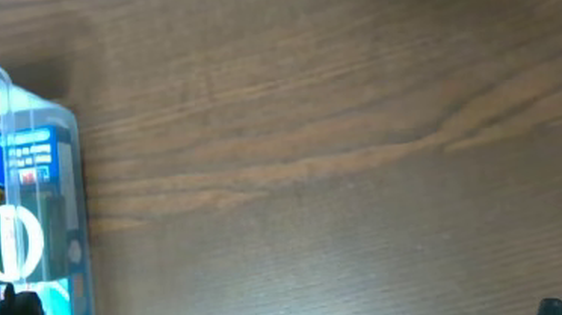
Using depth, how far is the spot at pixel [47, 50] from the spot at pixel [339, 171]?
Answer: 278 millimeters
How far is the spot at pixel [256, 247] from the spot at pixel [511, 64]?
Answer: 241 millimeters
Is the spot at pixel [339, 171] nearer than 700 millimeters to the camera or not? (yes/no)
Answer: yes
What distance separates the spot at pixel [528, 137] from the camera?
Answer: 360 millimeters
